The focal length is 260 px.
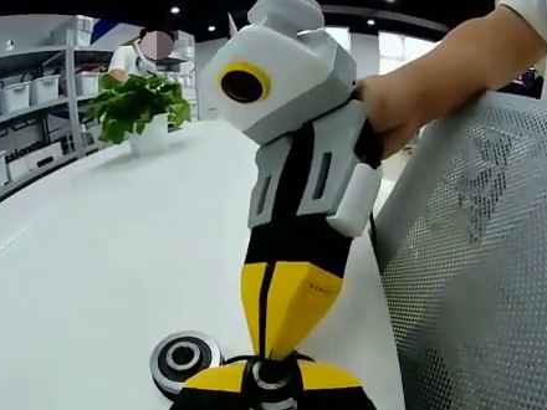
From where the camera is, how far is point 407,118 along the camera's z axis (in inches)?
6.76

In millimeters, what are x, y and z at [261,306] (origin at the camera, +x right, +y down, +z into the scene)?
(-6, 47, 117)

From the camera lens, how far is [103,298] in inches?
7.40

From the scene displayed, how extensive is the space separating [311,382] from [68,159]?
109.30 inches

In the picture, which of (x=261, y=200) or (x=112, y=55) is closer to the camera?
(x=261, y=200)

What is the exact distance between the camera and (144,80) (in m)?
0.717

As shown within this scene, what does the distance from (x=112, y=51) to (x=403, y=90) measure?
10.785 feet

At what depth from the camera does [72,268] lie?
0.231m

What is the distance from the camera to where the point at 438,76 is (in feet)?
0.568

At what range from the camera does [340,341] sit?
0.486 feet

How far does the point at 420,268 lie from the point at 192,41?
4.886 metres

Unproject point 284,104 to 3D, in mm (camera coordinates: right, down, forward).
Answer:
(5, -55, 136)

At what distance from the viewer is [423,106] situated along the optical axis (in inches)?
6.92

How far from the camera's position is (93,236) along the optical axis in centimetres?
29.9

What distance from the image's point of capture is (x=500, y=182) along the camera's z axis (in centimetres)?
13.6

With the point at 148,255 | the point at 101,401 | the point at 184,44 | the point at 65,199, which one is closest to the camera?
the point at 101,401

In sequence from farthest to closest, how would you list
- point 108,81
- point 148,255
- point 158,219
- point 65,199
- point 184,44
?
1. point 184,44
2. point 108,81
3. point 65,199
4. point 158,219
5. point 148,255

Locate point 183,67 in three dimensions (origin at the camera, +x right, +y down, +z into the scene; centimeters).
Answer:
(-149.1, -234.0, 380.0)

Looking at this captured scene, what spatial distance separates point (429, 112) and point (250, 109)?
0.483ft

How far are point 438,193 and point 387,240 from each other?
7.7 centimetres

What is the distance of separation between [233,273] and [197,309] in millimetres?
49

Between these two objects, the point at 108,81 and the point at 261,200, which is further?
the point at 108,81

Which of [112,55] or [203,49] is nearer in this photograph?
[112,55]
